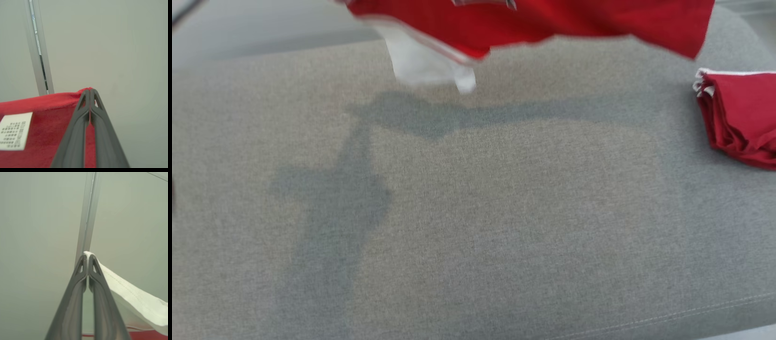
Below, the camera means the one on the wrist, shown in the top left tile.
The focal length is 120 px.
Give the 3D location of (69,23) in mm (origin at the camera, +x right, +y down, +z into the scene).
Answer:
(-69, -292, 555)

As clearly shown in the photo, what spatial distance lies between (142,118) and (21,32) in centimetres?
80.7

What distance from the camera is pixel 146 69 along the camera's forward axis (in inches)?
23.33

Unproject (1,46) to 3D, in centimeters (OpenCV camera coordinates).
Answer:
(-42.5, -19.4, 58.7)

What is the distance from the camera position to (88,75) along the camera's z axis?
616 mm

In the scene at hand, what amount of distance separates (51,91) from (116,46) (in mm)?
417

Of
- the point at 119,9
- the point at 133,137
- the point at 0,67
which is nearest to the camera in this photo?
the point at 119,9

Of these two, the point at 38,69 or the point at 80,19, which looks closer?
the point at 80,19

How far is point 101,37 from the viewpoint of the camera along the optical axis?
22.25 inches

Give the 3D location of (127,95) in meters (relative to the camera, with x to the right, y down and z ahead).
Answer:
(0.242, 0.064, 0.632)

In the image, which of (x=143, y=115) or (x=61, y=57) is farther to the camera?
(x=143, y=115)

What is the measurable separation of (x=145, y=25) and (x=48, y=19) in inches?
18.63

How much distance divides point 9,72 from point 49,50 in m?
0.259

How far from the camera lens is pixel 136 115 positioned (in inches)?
26.04

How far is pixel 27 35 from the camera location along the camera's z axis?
0.580 meters

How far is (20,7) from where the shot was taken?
0.545 metres

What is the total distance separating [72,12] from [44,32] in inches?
6.49

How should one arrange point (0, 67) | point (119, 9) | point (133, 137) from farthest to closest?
point (133, 137), point (0, 67), point (119, 9)

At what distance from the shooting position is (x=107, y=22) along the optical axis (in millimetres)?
547

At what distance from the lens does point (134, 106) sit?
2.123 ft

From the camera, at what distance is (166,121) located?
668mm

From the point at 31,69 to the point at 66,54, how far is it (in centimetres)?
20.7
